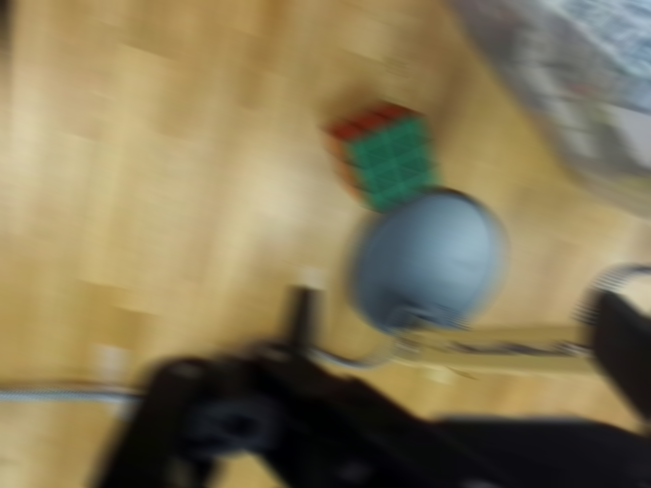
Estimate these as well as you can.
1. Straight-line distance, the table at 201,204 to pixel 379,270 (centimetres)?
Around 16.1 centimeters.
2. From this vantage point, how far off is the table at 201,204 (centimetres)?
Around 38.1 centimeters.
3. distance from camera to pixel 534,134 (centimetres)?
Around 42.5 centimeters.
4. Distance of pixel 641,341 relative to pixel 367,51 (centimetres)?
Around 29.8 centimeters.
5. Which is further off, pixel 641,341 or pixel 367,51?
Pixel 367,51.
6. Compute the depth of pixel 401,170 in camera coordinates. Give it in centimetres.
Around 35.1 centimeters.
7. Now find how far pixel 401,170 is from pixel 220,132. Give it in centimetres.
Around 13.3 centimeters.
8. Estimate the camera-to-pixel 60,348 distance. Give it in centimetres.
Around 39.4 centimeters.
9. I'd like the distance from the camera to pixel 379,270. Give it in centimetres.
Around 43.9 centimeters.
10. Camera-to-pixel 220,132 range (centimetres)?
Around 36.4 centimeters.
